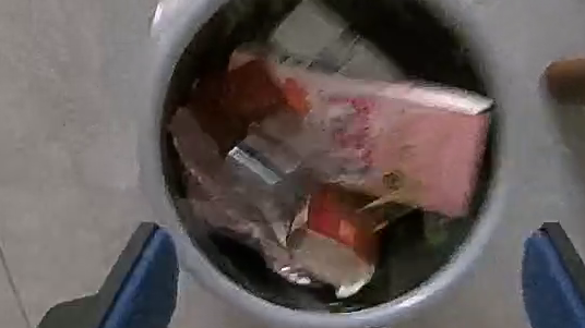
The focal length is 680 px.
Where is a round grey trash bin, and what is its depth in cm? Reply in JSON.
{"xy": [235, 2], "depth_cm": 40.8}
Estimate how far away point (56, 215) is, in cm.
56.7
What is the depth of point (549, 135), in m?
0.68
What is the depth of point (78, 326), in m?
0.09
